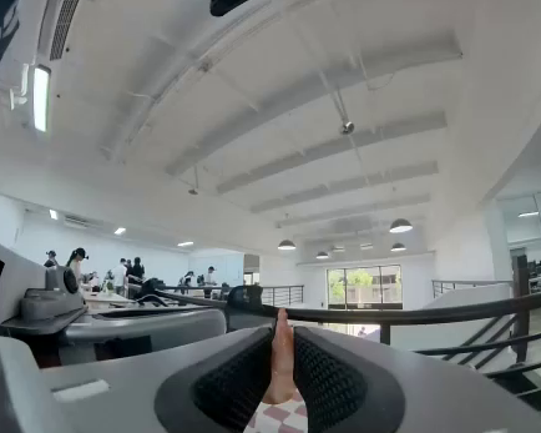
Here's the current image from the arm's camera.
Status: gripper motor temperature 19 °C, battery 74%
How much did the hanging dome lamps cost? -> The photo can't show that.
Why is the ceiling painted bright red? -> It isn't red; the ceiling is white.
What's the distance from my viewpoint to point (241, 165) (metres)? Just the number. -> 4.16
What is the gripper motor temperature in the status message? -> 19 °C
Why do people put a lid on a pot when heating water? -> A lid traps heat and steam, so the water boils sooner.
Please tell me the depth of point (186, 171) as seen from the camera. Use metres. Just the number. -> 4.11
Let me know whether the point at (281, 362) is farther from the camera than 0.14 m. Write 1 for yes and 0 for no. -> 0
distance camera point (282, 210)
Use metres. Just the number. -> 5.76
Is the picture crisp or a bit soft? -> A bit soft and blurry.
